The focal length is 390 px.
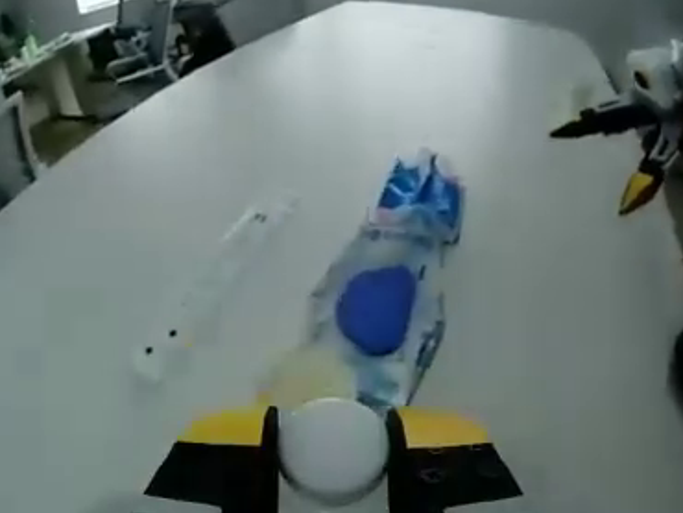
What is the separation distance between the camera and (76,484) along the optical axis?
28.4 cm

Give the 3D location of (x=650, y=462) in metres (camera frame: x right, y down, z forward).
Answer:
(0.284, 0.203, 0.243)

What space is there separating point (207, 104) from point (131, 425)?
72.4cm

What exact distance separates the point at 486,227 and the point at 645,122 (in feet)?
0.83

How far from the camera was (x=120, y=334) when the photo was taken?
1.338 feet

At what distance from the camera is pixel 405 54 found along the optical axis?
92.1 cm

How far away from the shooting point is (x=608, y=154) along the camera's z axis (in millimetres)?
560

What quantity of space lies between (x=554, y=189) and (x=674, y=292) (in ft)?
0.78

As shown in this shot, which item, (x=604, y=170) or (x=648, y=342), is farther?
(x=604, y=170)

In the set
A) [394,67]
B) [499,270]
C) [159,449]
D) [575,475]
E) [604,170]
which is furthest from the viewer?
[394,67]

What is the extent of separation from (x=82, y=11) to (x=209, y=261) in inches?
162.77

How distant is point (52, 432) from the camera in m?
0.32

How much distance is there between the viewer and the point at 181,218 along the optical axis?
1.766ft

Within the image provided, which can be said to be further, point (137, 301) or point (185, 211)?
point (185, 211)

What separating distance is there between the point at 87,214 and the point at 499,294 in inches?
25.50

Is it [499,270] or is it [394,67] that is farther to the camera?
[394,67]

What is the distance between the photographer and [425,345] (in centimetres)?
36.1

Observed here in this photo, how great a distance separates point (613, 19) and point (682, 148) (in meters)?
1.87

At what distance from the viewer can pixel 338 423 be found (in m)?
0.10

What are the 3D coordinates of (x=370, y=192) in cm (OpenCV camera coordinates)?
(3.9, -8.7, 53.4)

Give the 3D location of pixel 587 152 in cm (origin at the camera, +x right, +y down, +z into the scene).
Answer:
(43.1, -17.4, 56.9)

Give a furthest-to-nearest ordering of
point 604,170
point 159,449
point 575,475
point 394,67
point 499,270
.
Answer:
1. point 394,67
2. point 604,170
3. point 499,270
4. point 159,449
5. point 575,475

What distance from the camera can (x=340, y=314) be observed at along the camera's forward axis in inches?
15.44
